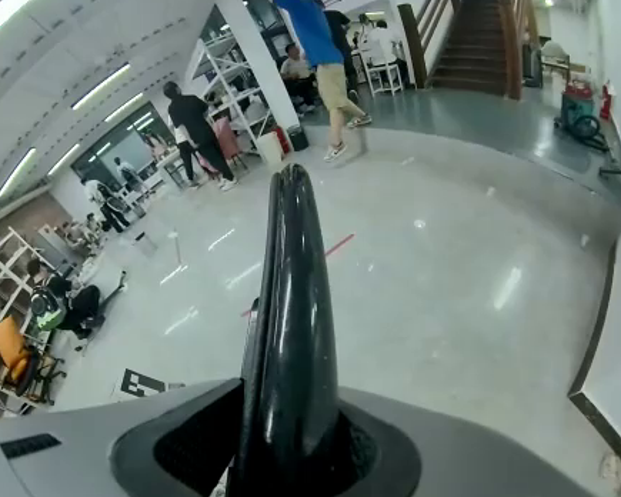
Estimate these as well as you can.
From the camera's point of view, which is nearer: the spot at (260, 152) or the spot at (187, 232)? Reply in plain English.
=> The nearer one is the spot at (187, 232).
What's the depth of the spot at (426, 259) in this frame? Reply in plain English.
=> Approximately 1.17 meters.
Find out if the spot at (324, 200) is farther than 3 meters from the camera
=> no
Find the depth of the spot at (259, 164). Reply in plain English.
=> Depth: 3.27 meters.
Camera distance of the spot at (260, 112)? Reply in plain English.
=> It's 2.97 meters away.
Not the pixel distance, the real one: how far is the spot at (426, 259) from the spot at (260, 112)? Reply in plain English.
=> I get 3.08 meters.
Estimate, in the real 3D scene, the distance from the spot at (187, 232) to the spot at (210, 89). Reply in plain English.
=> About 2.55 meters, straight-line.
